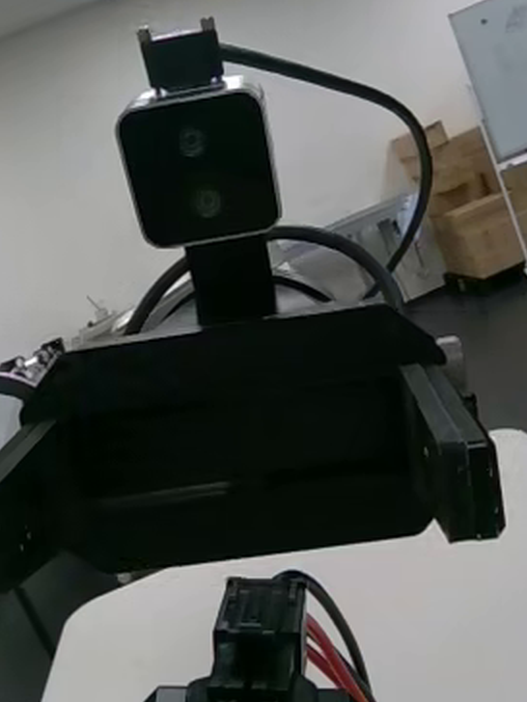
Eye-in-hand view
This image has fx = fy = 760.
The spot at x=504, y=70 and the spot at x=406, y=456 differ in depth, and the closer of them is the spot at x=406, y=456.
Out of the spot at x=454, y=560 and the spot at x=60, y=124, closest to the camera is the spot at x=454, y=560.
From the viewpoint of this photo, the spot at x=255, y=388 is 20.2 centimetres away.
